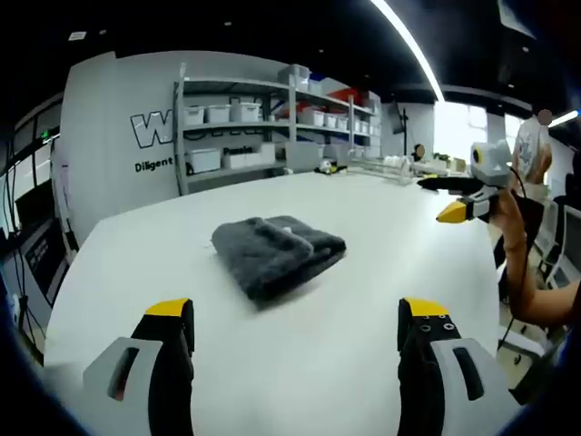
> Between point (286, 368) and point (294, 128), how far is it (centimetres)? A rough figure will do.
269 centimetres.
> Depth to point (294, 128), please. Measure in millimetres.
2462 millimetres.
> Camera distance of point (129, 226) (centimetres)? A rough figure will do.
52 centimetres.
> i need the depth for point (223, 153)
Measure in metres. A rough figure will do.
2.55 metres.
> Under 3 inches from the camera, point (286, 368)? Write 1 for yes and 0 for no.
0
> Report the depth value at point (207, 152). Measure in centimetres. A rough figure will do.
204 centimetres.
